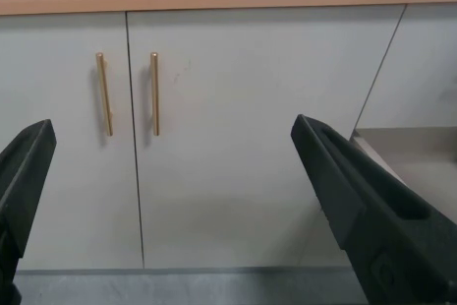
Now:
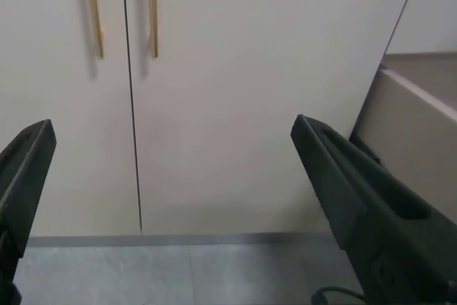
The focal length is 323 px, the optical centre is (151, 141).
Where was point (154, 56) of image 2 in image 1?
[156, 134]
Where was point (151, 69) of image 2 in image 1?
[153, 141]
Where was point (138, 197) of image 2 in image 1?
[141, 237]
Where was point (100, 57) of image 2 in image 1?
[109, 134]
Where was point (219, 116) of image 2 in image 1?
[213, 174]
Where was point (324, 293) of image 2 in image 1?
out of view
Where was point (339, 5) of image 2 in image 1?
[317, 90]
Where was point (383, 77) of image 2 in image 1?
[357, 145]
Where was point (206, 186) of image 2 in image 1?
[202, 228]
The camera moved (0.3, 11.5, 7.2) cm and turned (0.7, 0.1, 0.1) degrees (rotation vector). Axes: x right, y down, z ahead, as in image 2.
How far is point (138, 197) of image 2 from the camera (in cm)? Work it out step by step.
In image 1: (141, 237)
Lens distortion: small
With the camera's turn undone = (141, 237) rotated by (-0.7, -0.1, -0.1) degrees = (141, 241)
Parallax in y = 241 - 197 = 44 px
Pixels from centre = 241 - 141 = 100 px
Depth = (focal length * move down - pixels from centre * move ahead) / parallax = (323 * 11.5 - 100 * 7.2) / 44 = (3714.5 - 720) / 44 = 2994.5 / 44 = 68.1 cm
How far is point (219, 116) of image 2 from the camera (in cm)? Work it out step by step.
In image 1: (213, 174)
Lens distortion: small
With the camera's turn undone = (213, 174) rotated by (-0.7, -0.1, -0.1) degrees = (213, 178)
Parallax in y = 178 - 116 = 62 px
Pixels from centre = 178 - 141 = 37 px
Depth = (focal length * move down - pixels from centre * move ahead) / parallax = (323 * 11.5 - 37 * 7.2) / 62 = (3714.5 - 266.4) / 62 = 3448.1 / 62 = 55.6 cm
